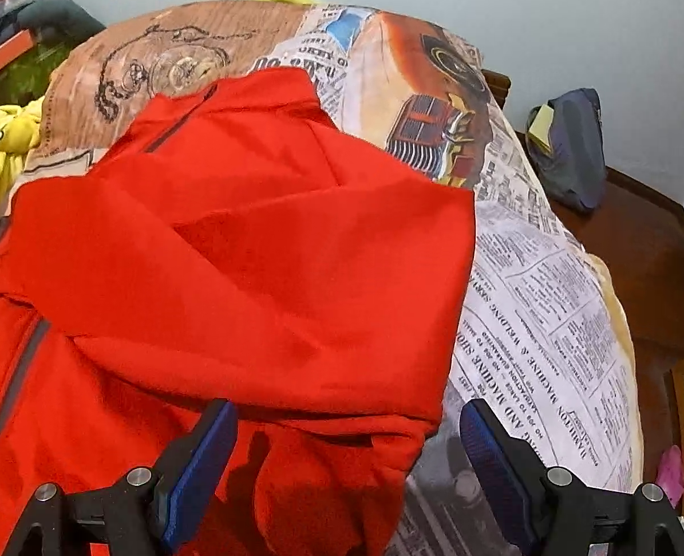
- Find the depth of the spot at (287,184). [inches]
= 8.7
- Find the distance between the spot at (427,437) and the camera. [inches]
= 5.2
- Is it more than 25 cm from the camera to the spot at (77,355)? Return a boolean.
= false
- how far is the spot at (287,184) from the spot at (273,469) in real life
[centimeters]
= 16.9
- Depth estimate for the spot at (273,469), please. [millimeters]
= 118
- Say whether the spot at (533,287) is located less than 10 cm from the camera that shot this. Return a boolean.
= false
